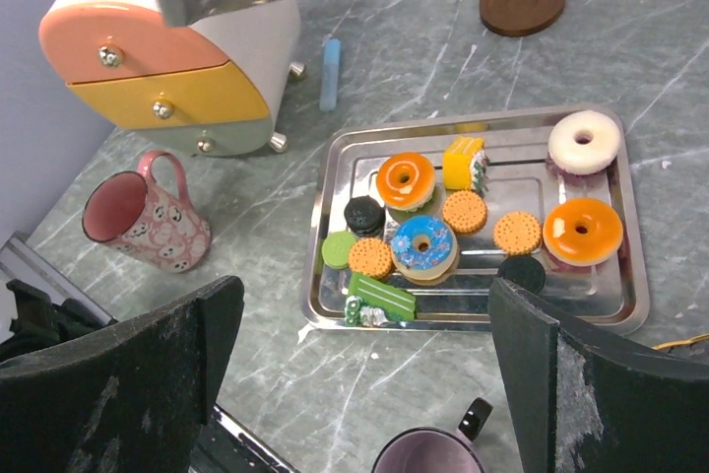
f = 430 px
**Question:** Looking at this photo directly, which side of the picture is the orange doughnut near (583, 224) on, right or left? Return JSON.
**Answer:** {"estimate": "right"}

**Question:** Which word, right or left, makes 'the black treat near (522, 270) is not to the ___ of the gripper' true from the camera's view? Return JSON.
**Answer:** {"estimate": "left"}

**Question:** Sweeping the blue doughnut near (423, 226) away from the orange doughnut near (583, 224) means moving it which way in the image, left or right? Return JSON.
**Answer:** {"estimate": "left"}

